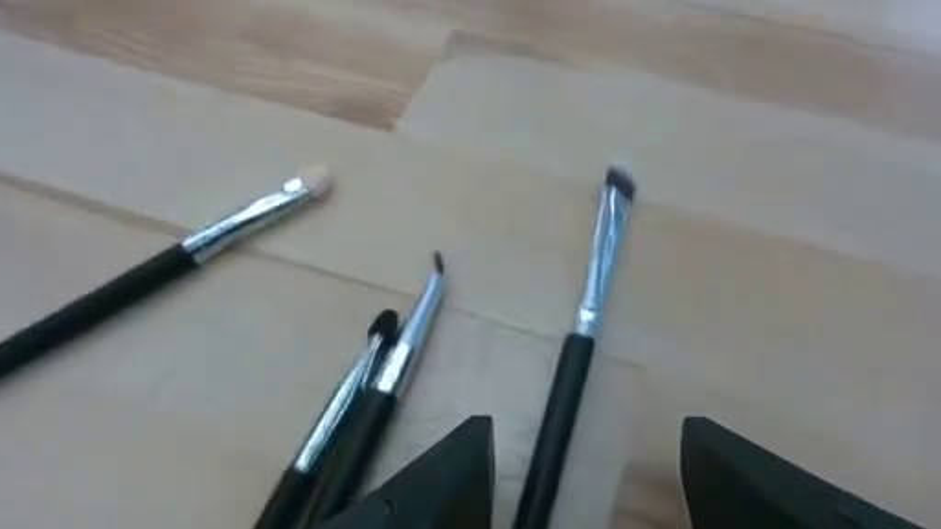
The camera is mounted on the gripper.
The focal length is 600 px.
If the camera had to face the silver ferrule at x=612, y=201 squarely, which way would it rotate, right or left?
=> right
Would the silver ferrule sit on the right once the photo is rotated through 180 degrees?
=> no
